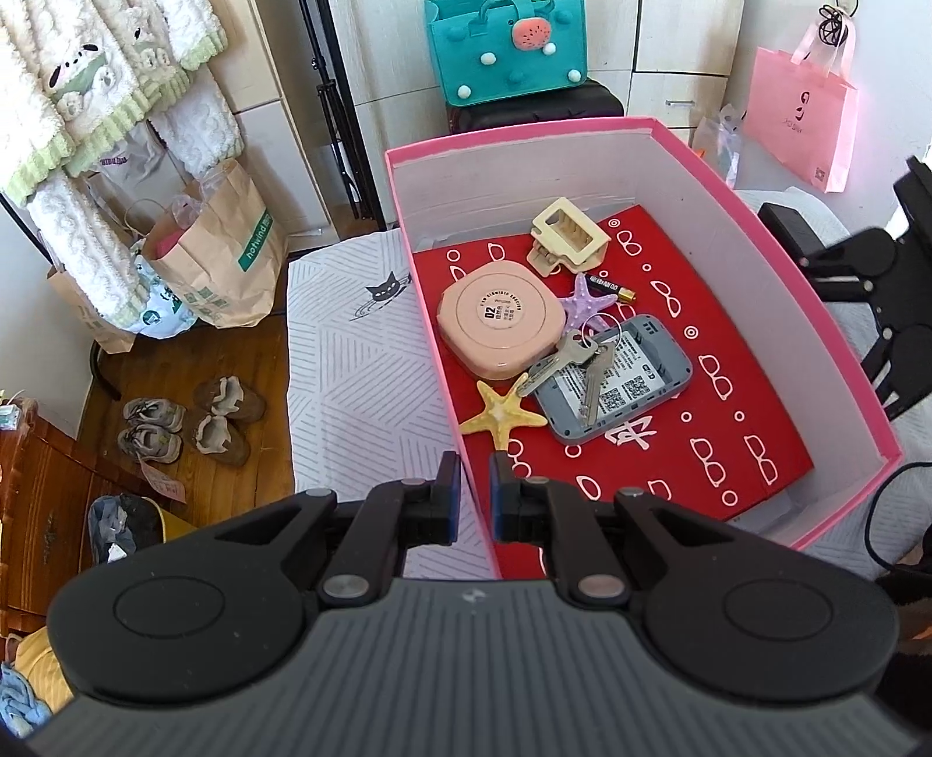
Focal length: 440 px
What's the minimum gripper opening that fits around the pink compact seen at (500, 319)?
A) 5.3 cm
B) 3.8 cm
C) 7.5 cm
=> C) 7.5 cm
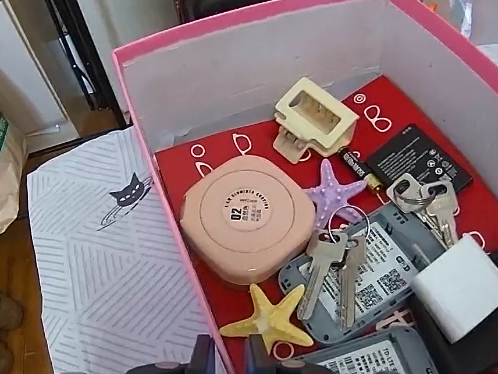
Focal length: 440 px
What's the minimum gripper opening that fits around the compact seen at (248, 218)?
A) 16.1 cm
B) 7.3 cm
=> B) 7.3 cm
